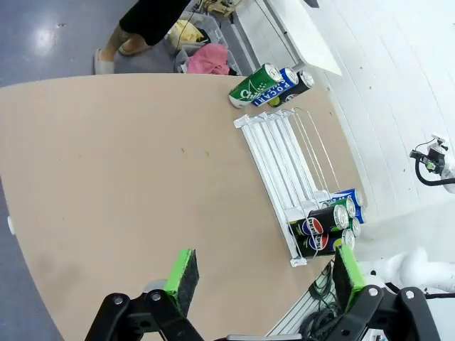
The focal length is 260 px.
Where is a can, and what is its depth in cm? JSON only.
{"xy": [266, 77], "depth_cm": 51.7}
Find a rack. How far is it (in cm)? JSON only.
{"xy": [271, 138], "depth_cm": 66.0}
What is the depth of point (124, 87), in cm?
42.4
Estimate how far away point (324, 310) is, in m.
0.834
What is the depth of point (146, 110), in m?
0.445
